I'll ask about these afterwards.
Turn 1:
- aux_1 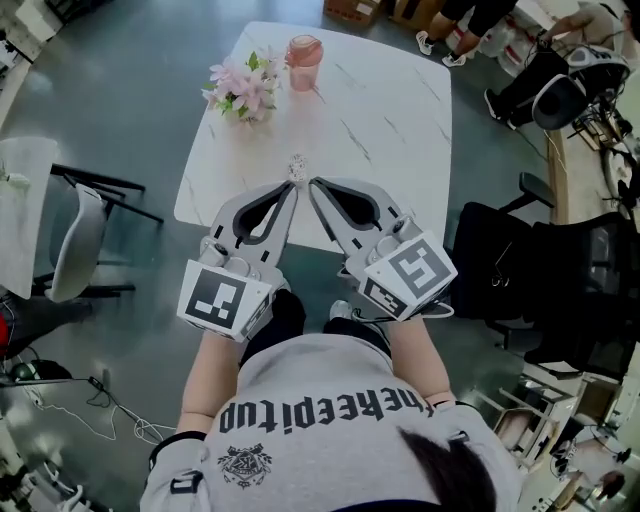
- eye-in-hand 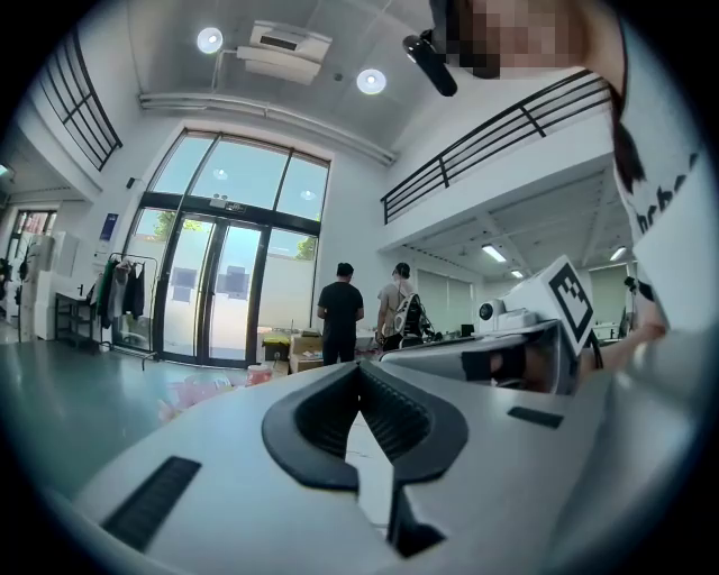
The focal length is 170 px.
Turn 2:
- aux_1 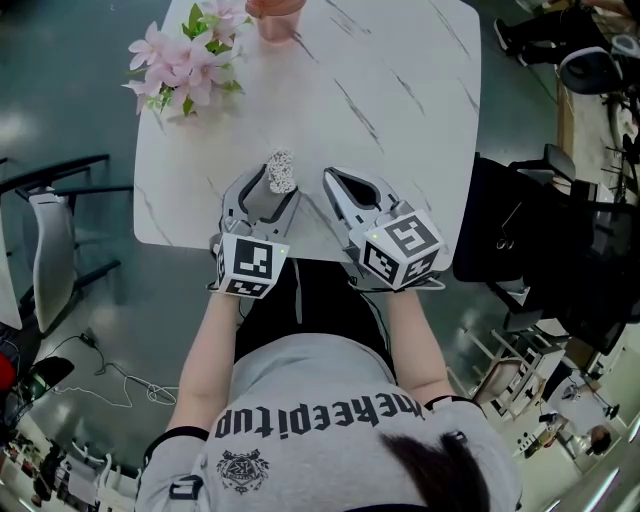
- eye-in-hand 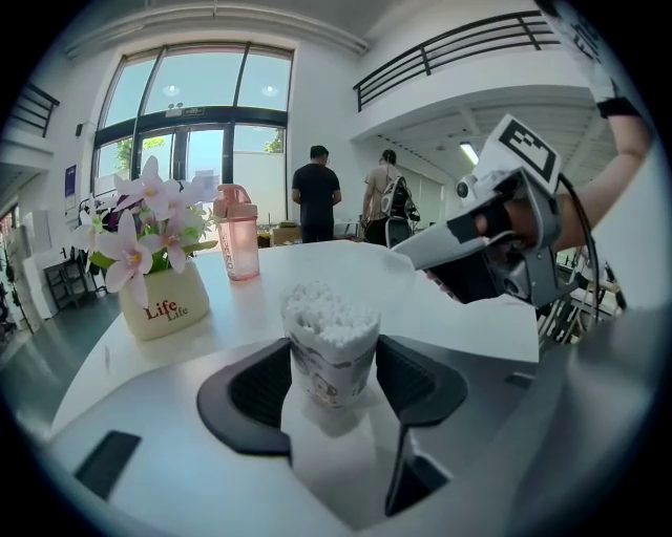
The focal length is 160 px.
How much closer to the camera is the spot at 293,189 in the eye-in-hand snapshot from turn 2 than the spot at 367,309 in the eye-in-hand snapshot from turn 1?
5.1 feet
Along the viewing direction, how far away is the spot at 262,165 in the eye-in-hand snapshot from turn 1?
roughly 8.6 feet
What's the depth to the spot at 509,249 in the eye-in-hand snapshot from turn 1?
roughly 10.0 feet
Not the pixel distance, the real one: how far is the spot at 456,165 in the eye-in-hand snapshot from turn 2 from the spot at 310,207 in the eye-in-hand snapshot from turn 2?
roughly 15.1 feet
